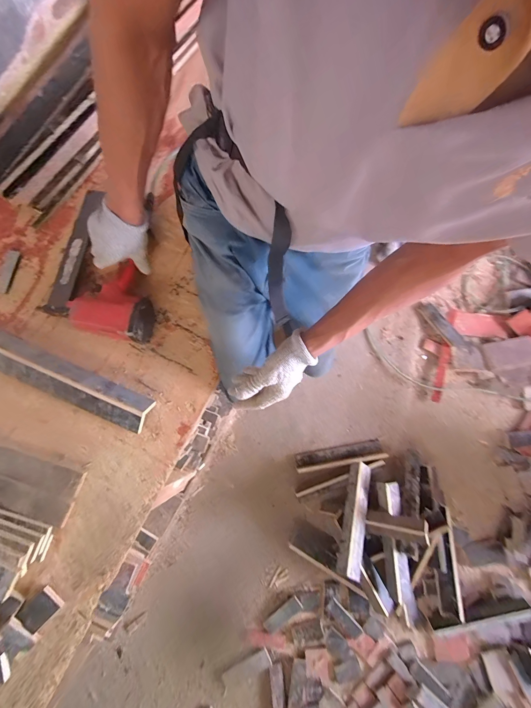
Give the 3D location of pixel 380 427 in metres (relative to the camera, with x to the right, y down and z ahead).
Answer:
(0.528, 0.339, 1.329)

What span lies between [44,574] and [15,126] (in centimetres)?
104.1

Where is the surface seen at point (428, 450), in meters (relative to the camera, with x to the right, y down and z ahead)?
(0.793, 0.470, 1.405)

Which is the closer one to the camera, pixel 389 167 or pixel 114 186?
pixel 389 167

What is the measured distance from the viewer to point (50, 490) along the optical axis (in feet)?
1.862

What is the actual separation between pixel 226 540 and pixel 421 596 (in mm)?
826

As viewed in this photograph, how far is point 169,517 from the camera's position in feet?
3.546

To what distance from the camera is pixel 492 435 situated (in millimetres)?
1442

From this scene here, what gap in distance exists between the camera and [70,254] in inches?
24.78

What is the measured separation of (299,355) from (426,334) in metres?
1.251

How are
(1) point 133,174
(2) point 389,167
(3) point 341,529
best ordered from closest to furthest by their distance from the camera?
(2) point 389,167, (1) point 133,174, (3) point 341,529

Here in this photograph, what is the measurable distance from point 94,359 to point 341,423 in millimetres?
1049

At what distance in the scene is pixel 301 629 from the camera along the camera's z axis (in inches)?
45.21

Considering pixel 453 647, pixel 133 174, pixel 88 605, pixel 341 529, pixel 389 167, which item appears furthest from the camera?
pixel 453 647

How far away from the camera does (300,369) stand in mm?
460

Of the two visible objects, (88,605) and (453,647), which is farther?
(453,647)

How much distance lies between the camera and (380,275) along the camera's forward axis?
1.385ft

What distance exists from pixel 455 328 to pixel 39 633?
1746 millimetres

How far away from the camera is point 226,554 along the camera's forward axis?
3.873 feet

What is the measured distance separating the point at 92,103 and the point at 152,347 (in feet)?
2.105

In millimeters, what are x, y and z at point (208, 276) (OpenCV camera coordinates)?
(-102, -139, 517)

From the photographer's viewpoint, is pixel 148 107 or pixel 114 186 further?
pixel 114 186

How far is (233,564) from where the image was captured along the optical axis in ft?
3.867
